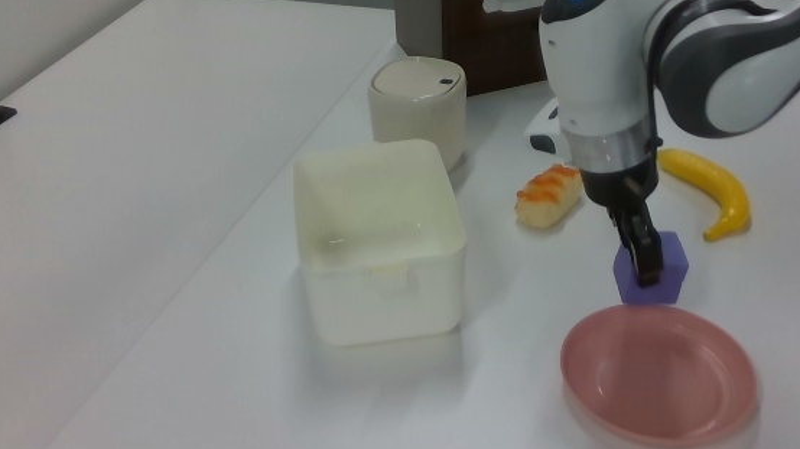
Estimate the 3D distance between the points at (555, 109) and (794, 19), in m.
0.26
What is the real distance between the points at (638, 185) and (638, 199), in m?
0.02
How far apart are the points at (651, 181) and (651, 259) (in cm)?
8.0
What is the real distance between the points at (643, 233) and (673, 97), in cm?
19.4
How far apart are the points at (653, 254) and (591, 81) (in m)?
0.21
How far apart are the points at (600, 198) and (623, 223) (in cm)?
4.8
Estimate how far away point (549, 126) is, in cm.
86.6
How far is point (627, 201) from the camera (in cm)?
86.7
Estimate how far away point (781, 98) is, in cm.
70.1
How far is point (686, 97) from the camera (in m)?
0.70
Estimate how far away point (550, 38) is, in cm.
76.2
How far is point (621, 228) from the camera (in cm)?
90.8
